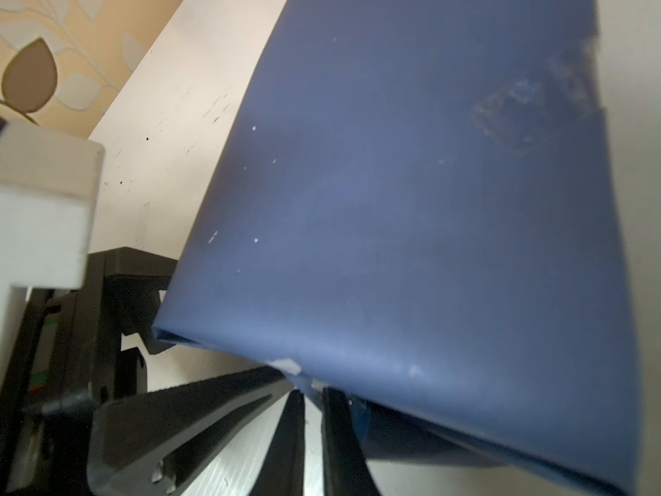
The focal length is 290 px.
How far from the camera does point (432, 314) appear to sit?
6.5cm

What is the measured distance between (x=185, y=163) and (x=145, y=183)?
6.1 cm

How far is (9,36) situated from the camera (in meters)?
0.395

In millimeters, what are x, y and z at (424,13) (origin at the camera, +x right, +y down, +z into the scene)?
(36, -85, 112)

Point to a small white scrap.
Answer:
(286, 366)

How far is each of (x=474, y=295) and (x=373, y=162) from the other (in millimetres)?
44

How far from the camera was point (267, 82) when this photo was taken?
0.127m

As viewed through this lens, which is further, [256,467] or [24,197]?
[256,467]

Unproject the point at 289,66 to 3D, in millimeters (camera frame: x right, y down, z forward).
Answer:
(-19, -76, 126)

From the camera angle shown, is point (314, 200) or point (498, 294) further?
point (314, 200)

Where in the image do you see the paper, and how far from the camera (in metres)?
(405,212), 0.077 metres

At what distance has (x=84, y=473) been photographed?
3.83 inches

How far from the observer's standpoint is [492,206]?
0.235 feet

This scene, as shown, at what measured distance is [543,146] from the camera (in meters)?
0.076

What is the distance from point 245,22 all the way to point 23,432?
1.376 ft

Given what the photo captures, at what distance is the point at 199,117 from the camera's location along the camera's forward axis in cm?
30.8

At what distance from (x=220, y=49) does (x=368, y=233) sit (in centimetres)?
39.3

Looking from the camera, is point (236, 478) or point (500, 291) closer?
point (500, 291)

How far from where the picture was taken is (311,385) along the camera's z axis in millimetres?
83
